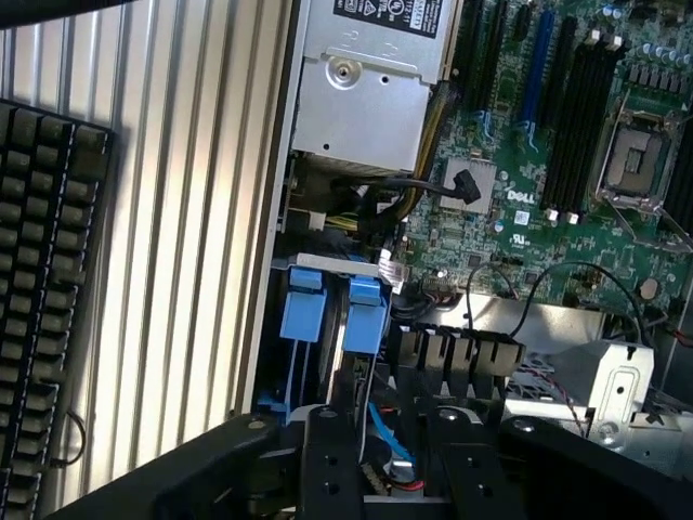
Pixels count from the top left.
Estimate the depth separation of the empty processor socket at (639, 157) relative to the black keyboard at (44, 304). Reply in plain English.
Along the viewing axis, the empty processor socket at (639, 157) lies beyond the black keyboard at (44, 304) by 0.054 meters.

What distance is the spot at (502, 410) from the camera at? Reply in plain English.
Looking through the camera, the spot at (502, 410) is about 0.321 meters away.

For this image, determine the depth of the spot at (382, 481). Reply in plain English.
The distance from the camera to the spot at (382, 481) is 0.243 meters.

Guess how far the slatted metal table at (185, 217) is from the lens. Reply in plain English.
In this image, the depth of the slatted metal table at (185, 217) is roughly 0.367 meters.

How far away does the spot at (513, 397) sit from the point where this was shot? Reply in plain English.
In camera coordinates, the spot at (513, 397) has a depth of 0.329 meters.

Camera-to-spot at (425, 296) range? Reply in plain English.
Looking through the camera, the spot at (425, 296) is about 0.381 meters away.

